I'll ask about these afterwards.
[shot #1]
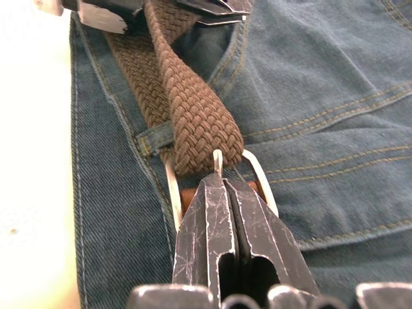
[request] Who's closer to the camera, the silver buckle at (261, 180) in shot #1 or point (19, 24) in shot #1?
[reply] The silver buckle at (261, 180) in shot #1
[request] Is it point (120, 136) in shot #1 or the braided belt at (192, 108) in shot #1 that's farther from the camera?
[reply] Point (120, 136) in shot #1
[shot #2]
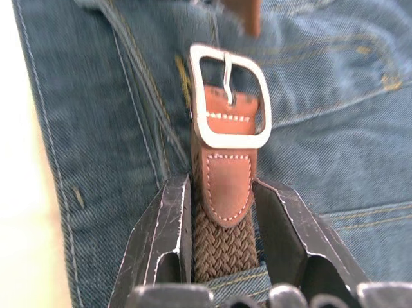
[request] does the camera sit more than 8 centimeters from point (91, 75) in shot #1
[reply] Yes
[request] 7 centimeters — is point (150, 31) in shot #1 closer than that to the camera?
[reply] No
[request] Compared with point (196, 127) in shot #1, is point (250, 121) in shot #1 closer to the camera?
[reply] No
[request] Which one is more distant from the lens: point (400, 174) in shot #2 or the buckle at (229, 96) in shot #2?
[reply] Point (400, 174) in shot #2
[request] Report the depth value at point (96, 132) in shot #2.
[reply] 11 centimeters
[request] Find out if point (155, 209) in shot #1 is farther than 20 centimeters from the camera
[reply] No
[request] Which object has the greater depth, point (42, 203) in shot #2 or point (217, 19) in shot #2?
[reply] Point (217, 19) in shot #2
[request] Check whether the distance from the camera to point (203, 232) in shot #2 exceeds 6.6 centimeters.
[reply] Yes
